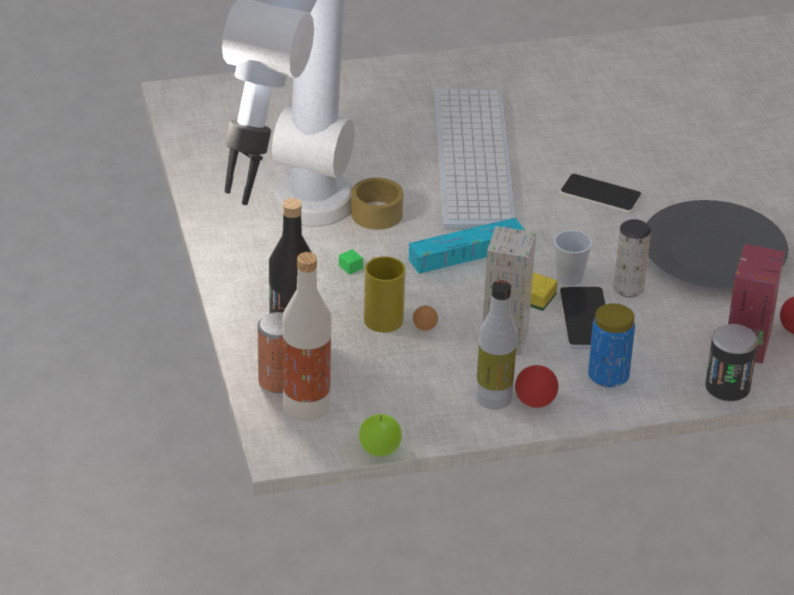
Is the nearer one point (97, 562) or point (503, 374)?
point (503, 374)

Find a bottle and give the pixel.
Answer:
(306, 347)

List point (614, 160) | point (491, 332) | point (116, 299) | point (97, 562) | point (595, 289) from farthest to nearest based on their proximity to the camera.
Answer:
point (116, 299)
point (97, 562)
point (614, 160)
point (595, 289)
point (491, 332)

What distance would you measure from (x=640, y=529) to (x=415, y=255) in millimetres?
1096

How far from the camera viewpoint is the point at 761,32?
4.720 m

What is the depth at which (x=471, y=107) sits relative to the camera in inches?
175.13

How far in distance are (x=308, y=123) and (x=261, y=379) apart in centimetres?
51.5

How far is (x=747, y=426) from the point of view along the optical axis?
5140 millimetres

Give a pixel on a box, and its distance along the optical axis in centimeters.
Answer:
(455,246), 406.9 centimeters

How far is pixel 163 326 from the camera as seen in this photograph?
17.576 ft

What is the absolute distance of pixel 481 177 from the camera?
4.269 metres

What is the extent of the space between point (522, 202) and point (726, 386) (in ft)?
2.048

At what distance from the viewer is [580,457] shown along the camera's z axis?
5047 mm

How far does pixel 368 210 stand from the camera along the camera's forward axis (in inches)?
163.04

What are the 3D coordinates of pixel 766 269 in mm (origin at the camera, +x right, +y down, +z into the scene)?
(603, -46, 3828)

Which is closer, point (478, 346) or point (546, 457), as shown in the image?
point (478, 346)

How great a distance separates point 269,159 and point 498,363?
801mm

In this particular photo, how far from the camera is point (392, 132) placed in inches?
173.47

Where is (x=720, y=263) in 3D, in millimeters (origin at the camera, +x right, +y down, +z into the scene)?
(567, -59, 4107)
